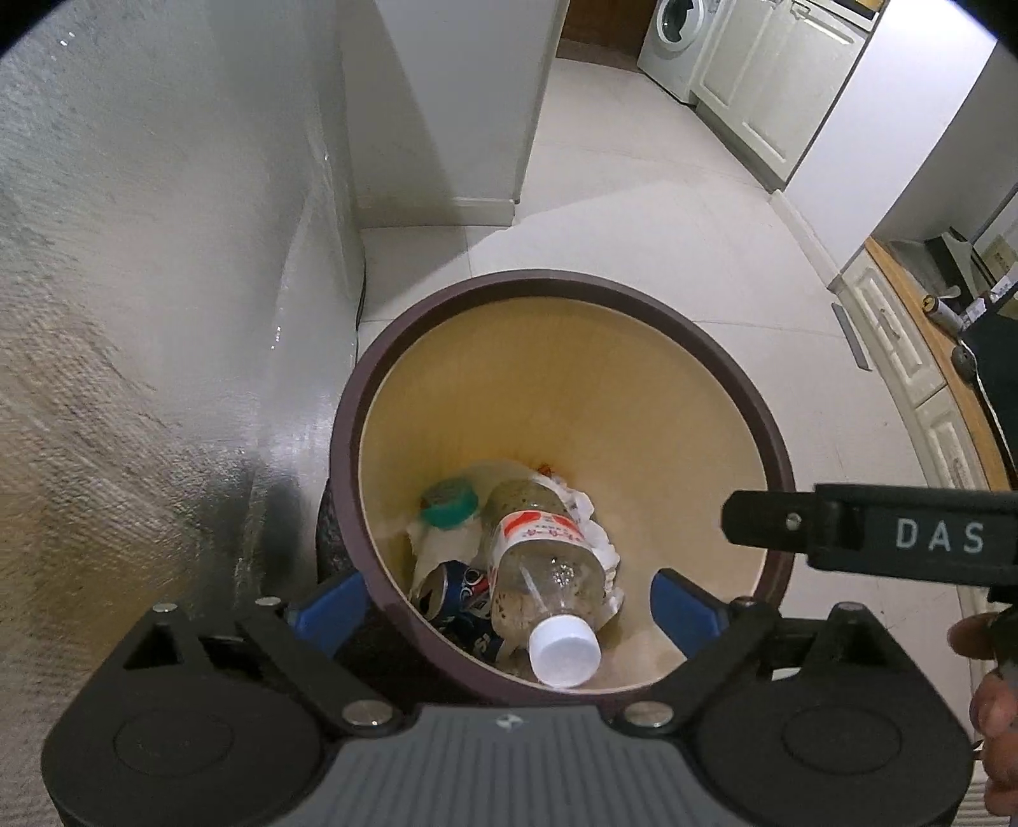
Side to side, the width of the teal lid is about 5.0 centimeters.
